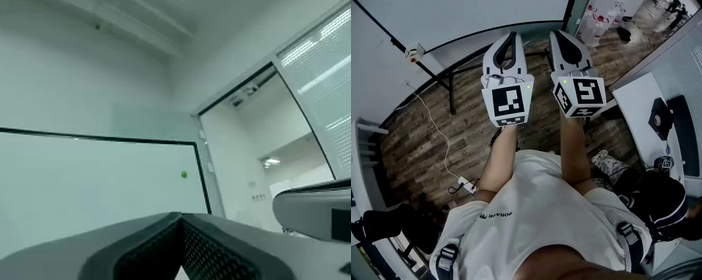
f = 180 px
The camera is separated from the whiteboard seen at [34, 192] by 52 centimeters.
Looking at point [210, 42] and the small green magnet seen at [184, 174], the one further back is point [210, 42].
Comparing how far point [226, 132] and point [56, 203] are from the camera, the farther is point [226, 132].
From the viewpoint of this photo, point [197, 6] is 197 centimeters away.
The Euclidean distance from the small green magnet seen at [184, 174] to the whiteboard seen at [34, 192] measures 61 centimeters.
